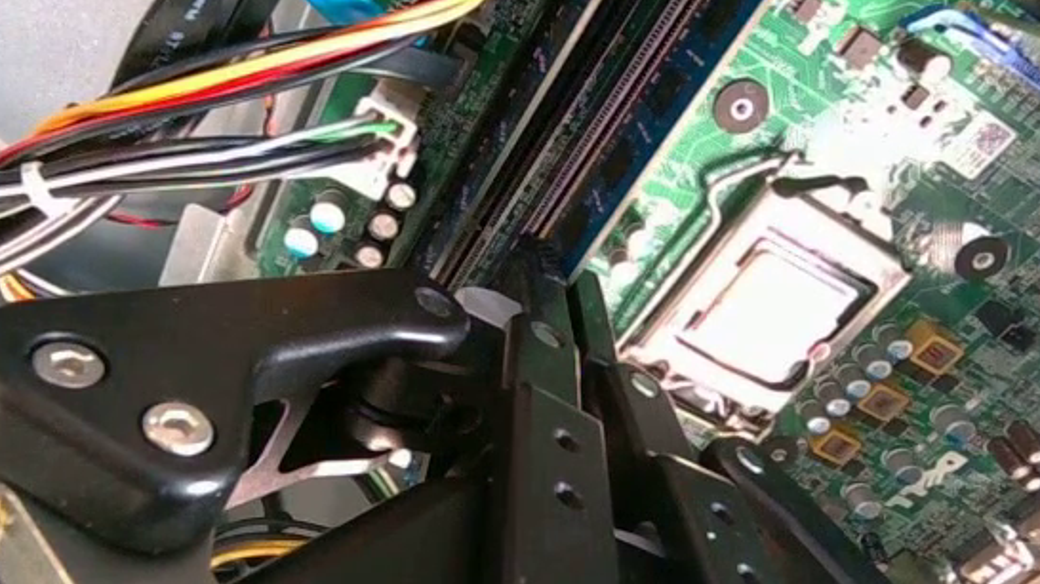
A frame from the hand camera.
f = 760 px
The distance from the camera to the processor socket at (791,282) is 18.2cm.
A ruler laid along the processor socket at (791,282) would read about 6.5cm.
